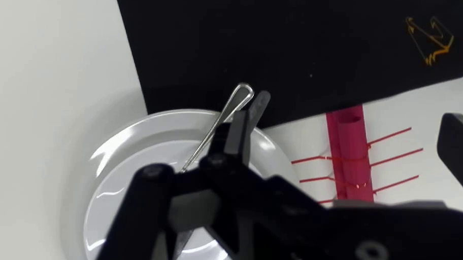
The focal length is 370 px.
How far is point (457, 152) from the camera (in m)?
0.146
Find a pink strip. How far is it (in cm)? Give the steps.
Pixel: (354, 142)
Endpoints: (332, 158), (367, 153)
Apparent span = √((367 − 332)² + (158 − 153)²) = 35 px
True span ≈ 3.9 cm
Depth = focal length × true span ÷ apparent span = 370 × 3.9 ÷ 35 = 41.2 cm
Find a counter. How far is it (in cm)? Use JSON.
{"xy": [32, 26], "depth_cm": 33.5}
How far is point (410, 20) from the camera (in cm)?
39.7
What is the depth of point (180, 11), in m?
0.354
